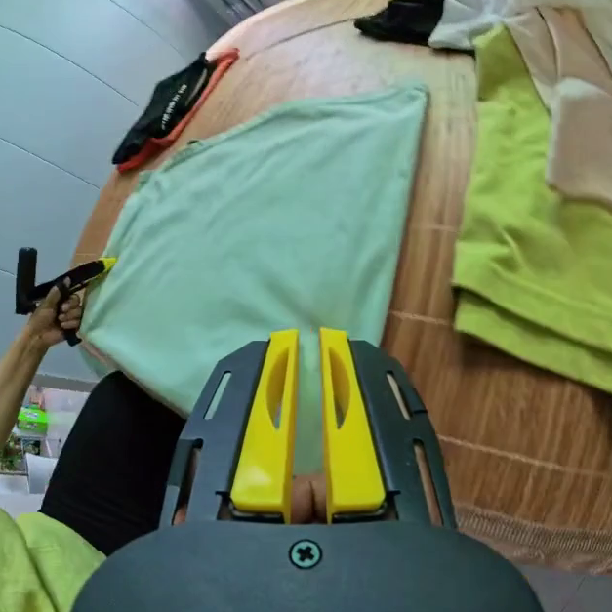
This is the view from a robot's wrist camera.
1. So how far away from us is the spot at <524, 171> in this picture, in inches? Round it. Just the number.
6
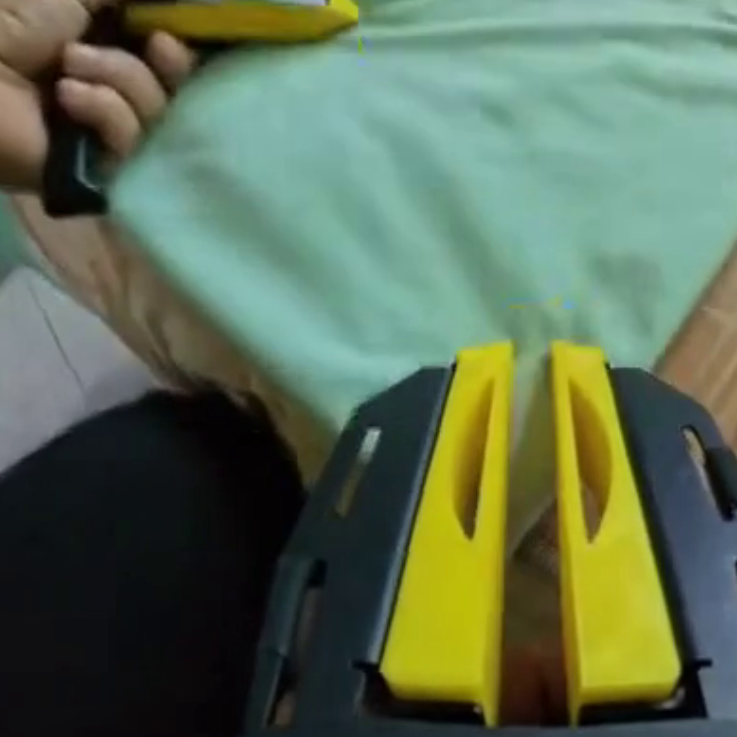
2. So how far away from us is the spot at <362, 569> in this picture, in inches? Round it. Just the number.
3
